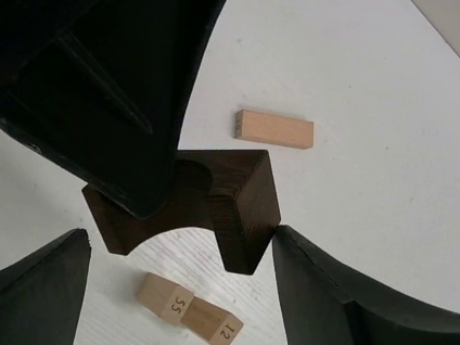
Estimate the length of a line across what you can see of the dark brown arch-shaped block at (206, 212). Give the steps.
Actual span ≈ 6.7 cm
Edges: (91, 212), (279, 212)
Apparent span = 279 - 91 = 188 px
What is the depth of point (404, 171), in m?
0.453
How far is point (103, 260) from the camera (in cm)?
33.8
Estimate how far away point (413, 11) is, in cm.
48.1
